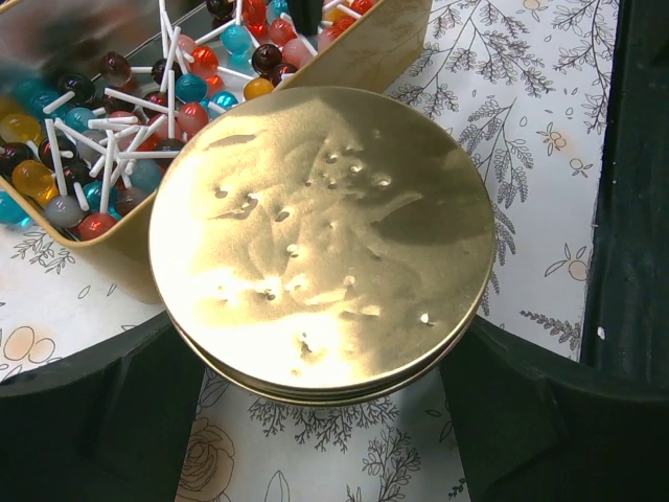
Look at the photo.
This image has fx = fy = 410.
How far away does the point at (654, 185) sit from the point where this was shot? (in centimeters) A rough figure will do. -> Looks like 18 centimeters.
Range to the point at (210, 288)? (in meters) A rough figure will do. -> The depth is 0.09 meters.
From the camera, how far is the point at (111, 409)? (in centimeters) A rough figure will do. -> Its depth is about 8 centimeters.
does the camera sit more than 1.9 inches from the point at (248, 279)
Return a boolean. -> true
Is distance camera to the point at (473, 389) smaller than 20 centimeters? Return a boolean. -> true
